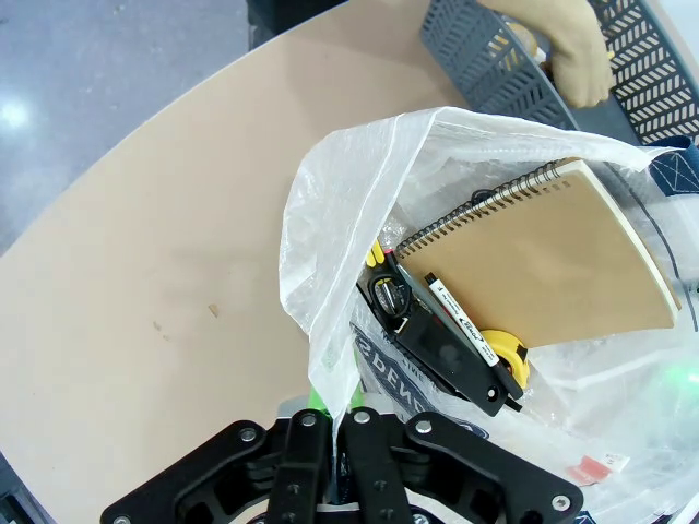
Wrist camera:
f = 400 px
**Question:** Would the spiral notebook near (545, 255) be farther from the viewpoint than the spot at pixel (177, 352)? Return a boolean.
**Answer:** False

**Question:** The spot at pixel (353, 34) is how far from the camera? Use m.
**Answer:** 0.354 m

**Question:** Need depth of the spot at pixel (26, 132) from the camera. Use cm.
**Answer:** 113.4 cm

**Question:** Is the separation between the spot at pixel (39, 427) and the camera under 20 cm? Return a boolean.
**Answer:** False

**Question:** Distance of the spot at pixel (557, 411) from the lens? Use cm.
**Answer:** 31.8 cm

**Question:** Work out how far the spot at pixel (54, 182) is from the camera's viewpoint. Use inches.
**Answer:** 45.6 in

